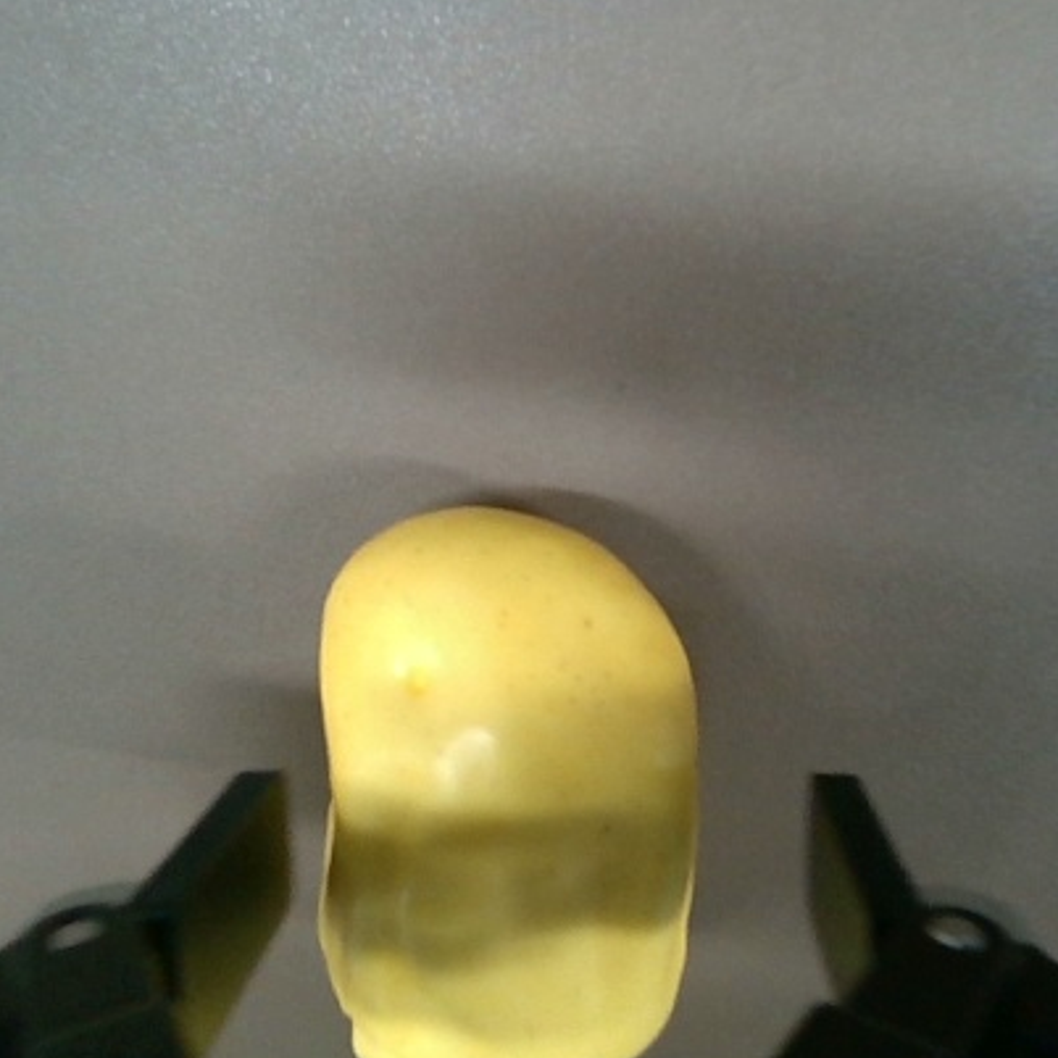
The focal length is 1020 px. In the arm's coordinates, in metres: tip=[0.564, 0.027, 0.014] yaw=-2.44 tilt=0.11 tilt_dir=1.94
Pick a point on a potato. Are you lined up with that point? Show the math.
Potato: at (509, 746)
Going straight down, the gripper lands at: (549, 852)
Error right in the image ≈ 0.000 m
Error up in the image ≈ 0.035 m
Image right, in the arm's axes = (cos(yaw), sin(yaw)) = (cos(-2.44), sin(-2.44)) = (-0.764, -0.645)
Image up, in the arm's axes = (-sin(yaw), cos(yaw)) = (0.645, -0.764)
Move = error right · image right + error up · image up = 0.000 · (-0.764, -0.645) + 0.035 · (0.645, -0.764) = (0.023, -0.027) m
Goal = tip + move = (0.564, 0.027) + (0.023, -0.027) = (0.587, 0.000) m
Length of the move = √(0.023² + (-0.027)²) = 0.035 m
Lined up (within 0.02 m)? 0.035 ≥ 0.02, so no
